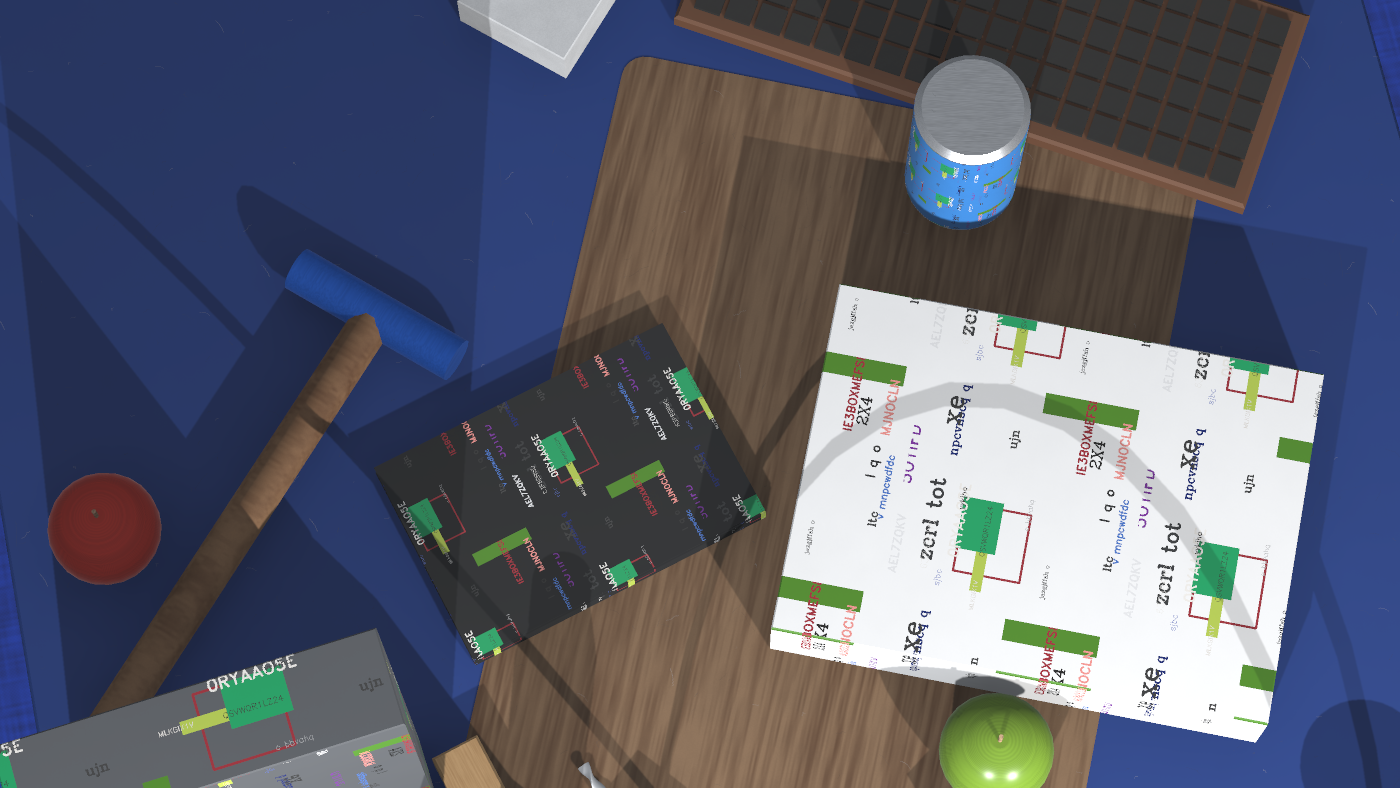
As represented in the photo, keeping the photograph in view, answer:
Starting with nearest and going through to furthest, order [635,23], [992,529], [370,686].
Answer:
[370,686], [992,529], [635,23]

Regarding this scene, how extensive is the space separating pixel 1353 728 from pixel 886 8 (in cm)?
50.7

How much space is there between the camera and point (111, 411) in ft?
7.357

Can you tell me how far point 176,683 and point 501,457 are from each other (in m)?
0.227

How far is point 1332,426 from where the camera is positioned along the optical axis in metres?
2.236

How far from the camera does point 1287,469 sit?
217.4cm

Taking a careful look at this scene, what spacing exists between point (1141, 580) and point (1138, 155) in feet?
0.887

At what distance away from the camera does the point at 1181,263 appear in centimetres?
226.4

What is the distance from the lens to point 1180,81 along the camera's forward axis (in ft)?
7.477

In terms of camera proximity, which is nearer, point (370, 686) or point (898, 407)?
point (370, 686)

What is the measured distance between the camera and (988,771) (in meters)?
2.124

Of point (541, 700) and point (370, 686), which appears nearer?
point (370, 686)

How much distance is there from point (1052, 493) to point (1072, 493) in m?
0.011

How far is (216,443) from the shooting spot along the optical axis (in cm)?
223.7

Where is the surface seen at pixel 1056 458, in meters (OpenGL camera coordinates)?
(0.202, -0.037, -2.176)

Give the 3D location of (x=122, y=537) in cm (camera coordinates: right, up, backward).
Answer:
(-32.6, -8.1, -216.5)

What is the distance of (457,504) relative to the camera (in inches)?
87.10

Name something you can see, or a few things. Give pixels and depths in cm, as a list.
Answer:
- book (569, 493): 221.4 cm
- hammer (284, 455): 220.8 cm
